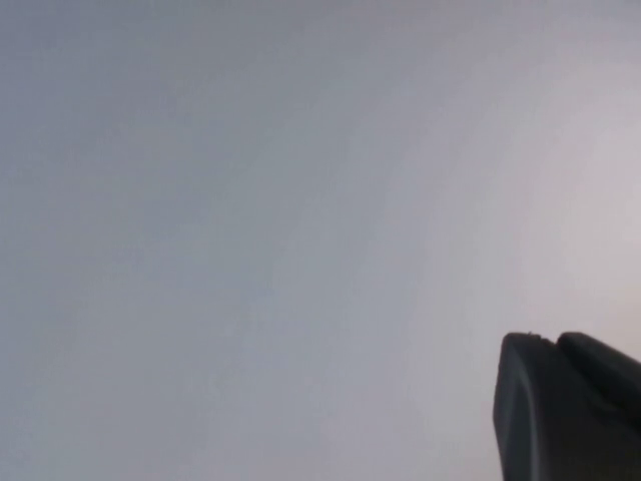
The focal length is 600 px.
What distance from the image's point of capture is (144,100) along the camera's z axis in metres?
0.726

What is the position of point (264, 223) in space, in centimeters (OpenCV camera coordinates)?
(-6.7, -3.3, 77.9)

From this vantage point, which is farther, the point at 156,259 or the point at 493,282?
the point at 493,282

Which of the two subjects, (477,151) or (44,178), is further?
(477,151)

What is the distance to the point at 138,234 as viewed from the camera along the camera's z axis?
738mm

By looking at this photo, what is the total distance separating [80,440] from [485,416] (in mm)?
535

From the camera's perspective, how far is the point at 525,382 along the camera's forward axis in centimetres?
9.0

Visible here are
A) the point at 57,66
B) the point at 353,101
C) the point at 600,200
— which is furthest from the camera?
the point at 600,200

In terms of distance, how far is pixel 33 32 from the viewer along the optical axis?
686mm

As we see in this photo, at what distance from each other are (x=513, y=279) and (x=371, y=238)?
0.716 ft

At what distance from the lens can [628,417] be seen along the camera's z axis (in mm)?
79

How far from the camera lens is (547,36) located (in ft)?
2.817

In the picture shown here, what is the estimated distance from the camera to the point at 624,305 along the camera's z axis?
2.946ft

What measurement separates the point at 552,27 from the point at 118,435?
79.6 cm

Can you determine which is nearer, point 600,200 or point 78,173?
point 78,173

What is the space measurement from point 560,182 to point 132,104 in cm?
59.2

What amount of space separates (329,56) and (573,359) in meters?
0.734

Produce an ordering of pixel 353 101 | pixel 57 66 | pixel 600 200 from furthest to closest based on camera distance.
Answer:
1. pixel 600 200
2. pixel 353 101
3. pixel 57 66

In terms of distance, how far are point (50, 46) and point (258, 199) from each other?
0.965 feet

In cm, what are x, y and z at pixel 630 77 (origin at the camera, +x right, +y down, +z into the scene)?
(45.7, -25.1, 88.8)

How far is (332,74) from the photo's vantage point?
0.787 meters

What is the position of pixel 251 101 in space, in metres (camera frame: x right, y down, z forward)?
(-0.082, -0.186, 0.762)

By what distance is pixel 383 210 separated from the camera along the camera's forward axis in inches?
32.26
